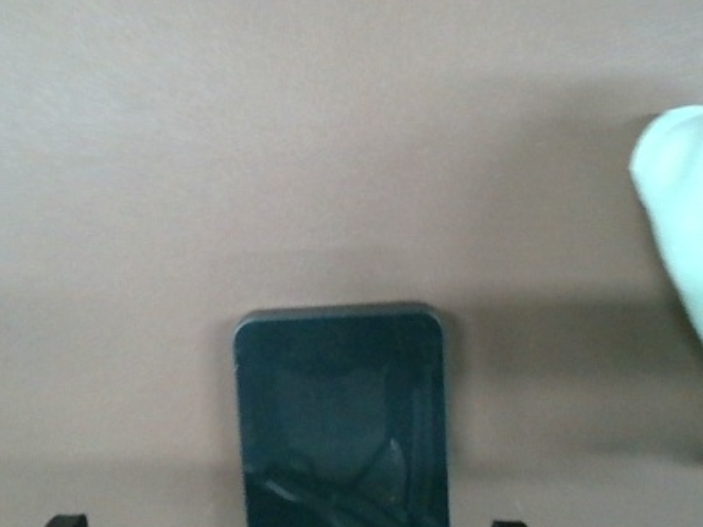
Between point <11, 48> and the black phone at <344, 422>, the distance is seventeen centimetres.
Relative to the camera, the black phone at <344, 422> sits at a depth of twenty-four centimetres.
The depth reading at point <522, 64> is twenty-four centimetres.
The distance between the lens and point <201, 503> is twenty-five centimetres.
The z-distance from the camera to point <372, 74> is twenty-four centimetres.
